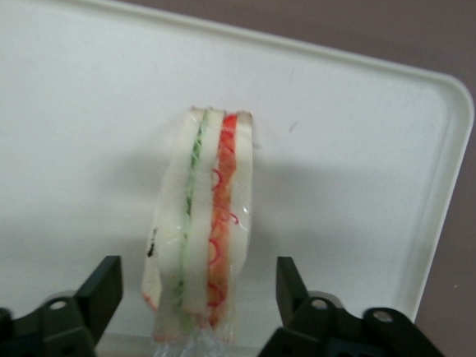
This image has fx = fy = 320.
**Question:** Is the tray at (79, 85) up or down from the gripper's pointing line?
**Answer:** up

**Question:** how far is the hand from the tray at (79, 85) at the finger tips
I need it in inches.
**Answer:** about 5.9 inches

